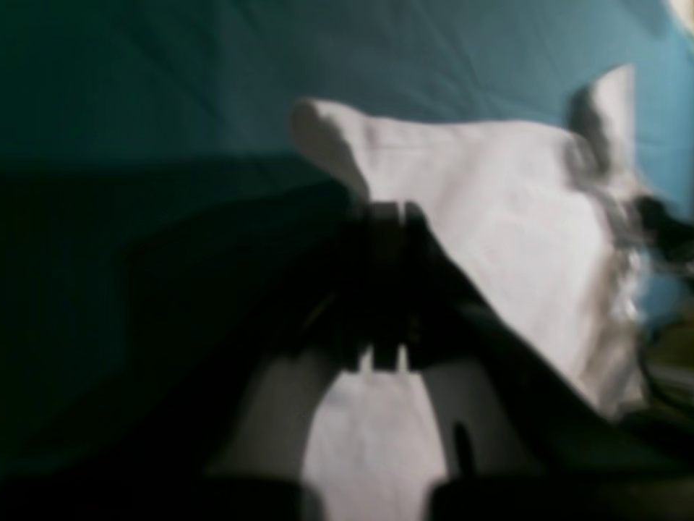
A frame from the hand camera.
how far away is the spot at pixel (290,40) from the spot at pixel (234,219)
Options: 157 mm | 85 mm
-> 85 mm
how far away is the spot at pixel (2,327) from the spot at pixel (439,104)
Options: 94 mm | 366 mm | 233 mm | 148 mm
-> 233 mm
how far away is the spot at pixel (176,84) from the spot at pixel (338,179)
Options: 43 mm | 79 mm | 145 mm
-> 79 mm
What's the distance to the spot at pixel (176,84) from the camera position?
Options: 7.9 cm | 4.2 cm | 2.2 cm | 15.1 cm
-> 15.1 cm
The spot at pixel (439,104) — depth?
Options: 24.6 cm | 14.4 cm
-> 24.6 cm
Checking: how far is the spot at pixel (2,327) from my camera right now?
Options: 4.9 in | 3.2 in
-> 4.9 in
